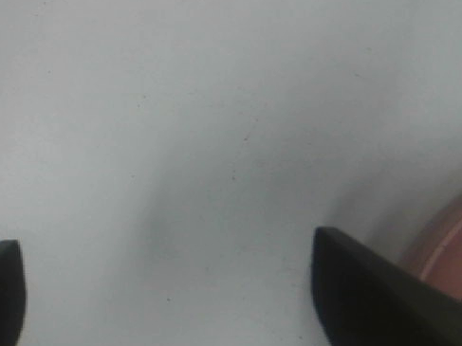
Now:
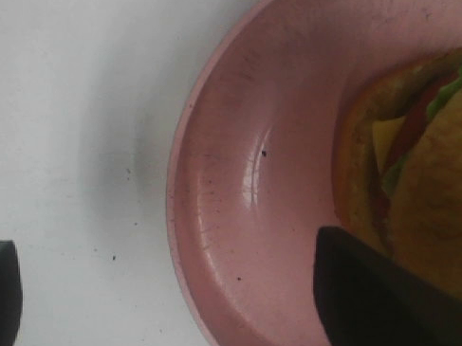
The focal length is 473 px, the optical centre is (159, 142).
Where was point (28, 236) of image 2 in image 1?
[272, 322]
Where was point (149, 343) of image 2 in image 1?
out of view
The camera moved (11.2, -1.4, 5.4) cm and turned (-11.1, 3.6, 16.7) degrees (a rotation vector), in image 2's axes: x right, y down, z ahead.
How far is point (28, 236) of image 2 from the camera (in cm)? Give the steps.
Match in image 1: (272, 322)
Lens distortion: small
Corrected for the turn = (272, 322) rotated by (11.1, -3.6, -16.7) degrees = (268, 190)
Shift in x = 268 - 28 = 240 px
Pixels from centre = 268 - 159 = 109 px
Depth = (focal length * move right - pixels from centre * move ahead) / shift = (473 * 11.2 - 109 * 5.4) / 240 = (5297.6 - 588.6) / 240 = 4709 / 240 = 19.6 cm
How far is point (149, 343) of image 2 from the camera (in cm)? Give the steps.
Match in image 1: out of view, so can't triangulate
Depth by eye: about 21.0 cm
